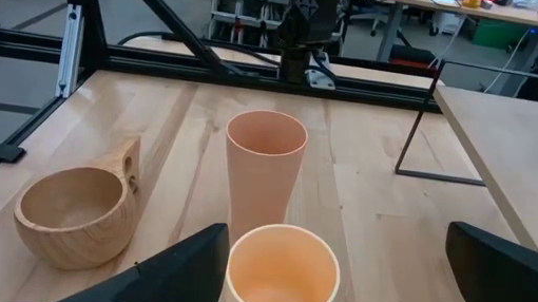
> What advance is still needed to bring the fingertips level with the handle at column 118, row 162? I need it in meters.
Approximately 0.238 m.
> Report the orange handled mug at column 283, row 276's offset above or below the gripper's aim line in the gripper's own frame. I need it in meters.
Move 0.139 m down.
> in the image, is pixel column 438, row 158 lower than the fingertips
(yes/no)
No.
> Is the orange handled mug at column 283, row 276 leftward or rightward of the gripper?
Left!
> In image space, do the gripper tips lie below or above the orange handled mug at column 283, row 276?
The gripper tips appear above the orange handled mug at column 283, row 276 in the photo.
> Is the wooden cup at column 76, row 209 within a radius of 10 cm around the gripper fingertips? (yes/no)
No
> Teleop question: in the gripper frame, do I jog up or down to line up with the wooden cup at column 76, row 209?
You'd move down.
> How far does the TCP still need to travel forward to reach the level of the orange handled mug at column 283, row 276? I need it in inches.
Something like 6.6 in.
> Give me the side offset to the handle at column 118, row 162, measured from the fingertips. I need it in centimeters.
20.4 cm left or so.
